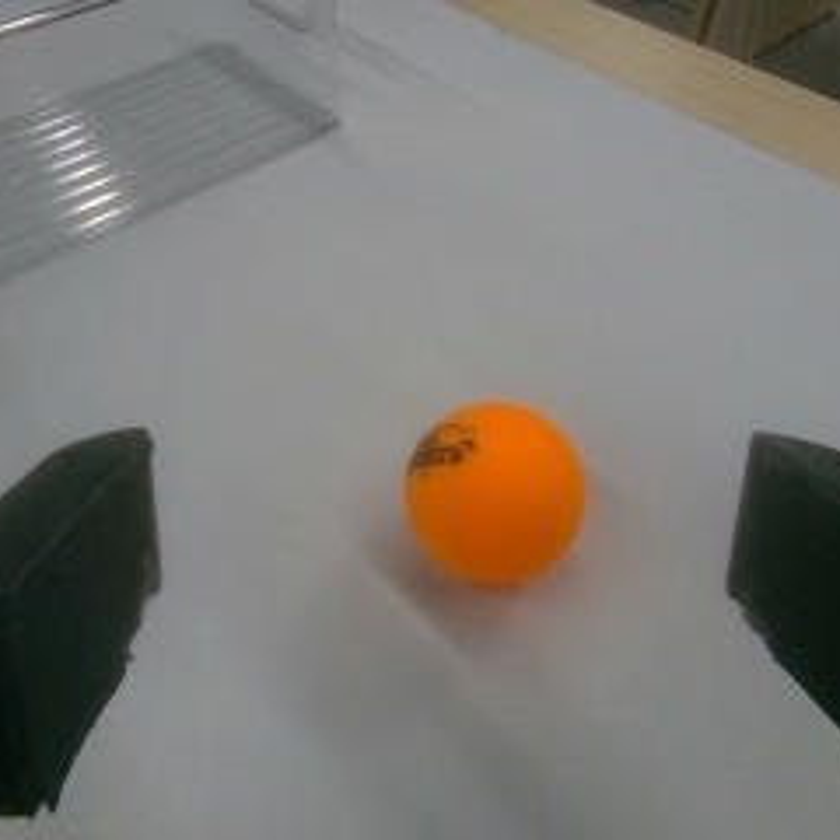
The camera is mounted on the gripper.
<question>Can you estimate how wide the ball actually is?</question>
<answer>About 0.039 m, judging by the image.</answer>
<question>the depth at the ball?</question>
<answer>About 0.158 m from the camera.</answer>
